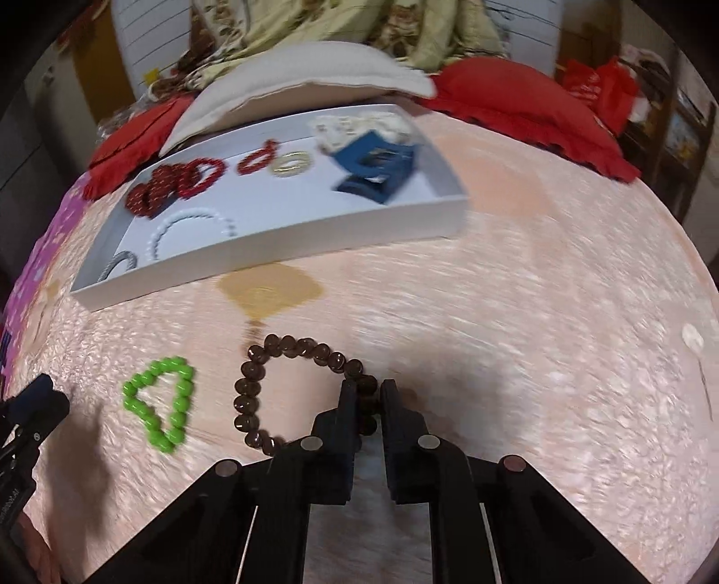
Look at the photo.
Prompt: Looking at this photo, what's the depth of the surface at (367, 264)?
A) 0.08 m B) 0.17 m
Response: B

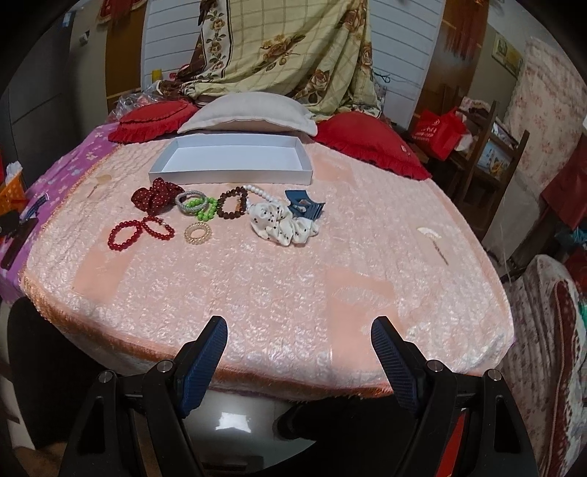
Prompt: Looking at this photo, what's the depth of the surface at (469, 341)?
A) 0.50 m B) 0.25 m
Response: B

